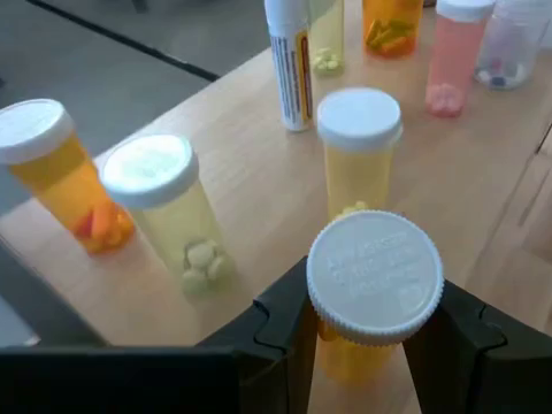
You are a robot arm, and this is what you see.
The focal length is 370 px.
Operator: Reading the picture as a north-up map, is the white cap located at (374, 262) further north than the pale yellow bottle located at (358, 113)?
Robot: No
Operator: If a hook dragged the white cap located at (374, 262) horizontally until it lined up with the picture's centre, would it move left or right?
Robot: Left
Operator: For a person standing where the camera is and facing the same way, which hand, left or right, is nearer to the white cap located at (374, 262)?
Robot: Right
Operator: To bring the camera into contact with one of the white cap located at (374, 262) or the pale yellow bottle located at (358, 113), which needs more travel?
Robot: The pale yellow bottle
